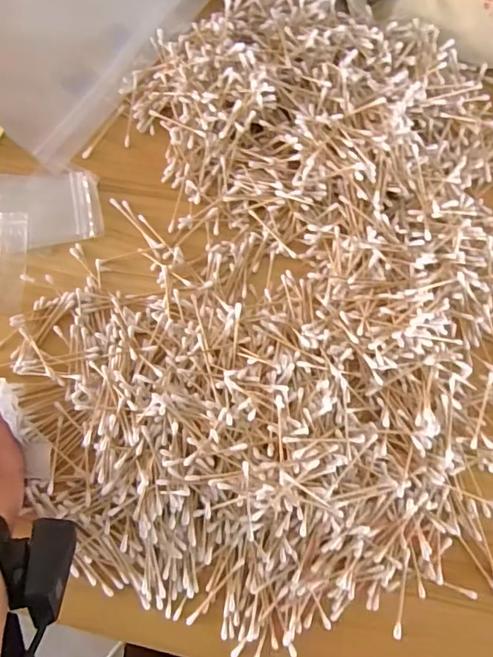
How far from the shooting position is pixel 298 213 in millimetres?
495

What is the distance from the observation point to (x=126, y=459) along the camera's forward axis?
0.43 m

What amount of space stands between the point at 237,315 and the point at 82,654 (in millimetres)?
733

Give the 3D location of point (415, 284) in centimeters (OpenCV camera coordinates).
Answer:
(16.0, -4.2, 47.9)

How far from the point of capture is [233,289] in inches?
19.14

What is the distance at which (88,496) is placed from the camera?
0.43m

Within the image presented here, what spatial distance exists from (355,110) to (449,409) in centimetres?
29.7

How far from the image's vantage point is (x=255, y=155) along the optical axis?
500 mm

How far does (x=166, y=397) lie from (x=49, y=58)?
0.42 metres

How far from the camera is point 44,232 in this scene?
1.612 ft

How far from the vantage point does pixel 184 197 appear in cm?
50.6

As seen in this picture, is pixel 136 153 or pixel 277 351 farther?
pixel 136 153

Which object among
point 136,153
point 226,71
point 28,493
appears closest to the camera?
point 28,493

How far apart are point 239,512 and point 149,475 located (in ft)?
0.28

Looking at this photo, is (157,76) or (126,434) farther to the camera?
(157,76)

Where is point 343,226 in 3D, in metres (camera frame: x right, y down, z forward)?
(0.096, -0.102, 0.495)

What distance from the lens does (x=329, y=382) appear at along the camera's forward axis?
44.4cm

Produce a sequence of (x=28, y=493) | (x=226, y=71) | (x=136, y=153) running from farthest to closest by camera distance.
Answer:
(x=136, y=153) > (x=226, y=71) > (x=28, y=493)

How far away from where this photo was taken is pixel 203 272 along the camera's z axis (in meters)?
0.49

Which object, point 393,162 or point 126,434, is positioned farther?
point 393,162

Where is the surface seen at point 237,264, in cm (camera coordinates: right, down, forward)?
(-0.9, -6.5, 49.4)

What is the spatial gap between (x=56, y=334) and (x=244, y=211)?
225 mm

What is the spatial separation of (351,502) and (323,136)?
13.46 inches
